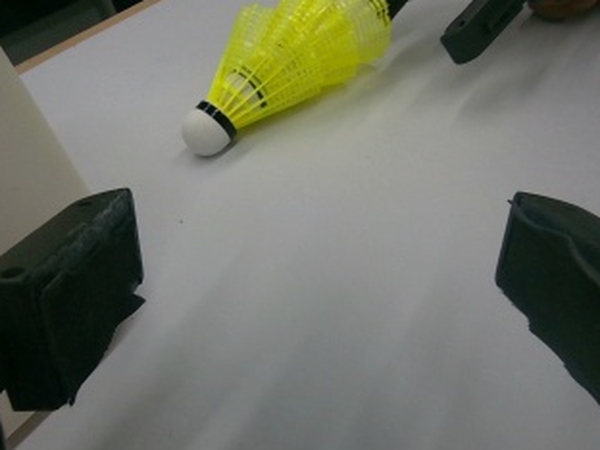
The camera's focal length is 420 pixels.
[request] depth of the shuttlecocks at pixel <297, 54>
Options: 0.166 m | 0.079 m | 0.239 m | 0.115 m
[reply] 0.239 m
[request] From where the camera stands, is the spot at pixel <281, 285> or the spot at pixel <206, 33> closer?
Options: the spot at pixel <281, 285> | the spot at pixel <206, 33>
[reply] the spot at pixel <281, 285>
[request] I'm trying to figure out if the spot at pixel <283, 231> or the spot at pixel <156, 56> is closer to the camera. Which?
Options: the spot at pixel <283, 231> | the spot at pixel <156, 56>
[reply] the spot at pixel <283, 231>
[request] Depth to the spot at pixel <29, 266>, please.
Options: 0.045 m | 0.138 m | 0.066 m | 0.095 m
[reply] 0.066 m
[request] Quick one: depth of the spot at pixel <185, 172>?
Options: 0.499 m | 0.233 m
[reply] 0.233 m
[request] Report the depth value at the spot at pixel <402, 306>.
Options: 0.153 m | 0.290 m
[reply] 0.153 m
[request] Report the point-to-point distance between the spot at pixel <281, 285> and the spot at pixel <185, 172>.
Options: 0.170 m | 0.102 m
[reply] 0.102 m
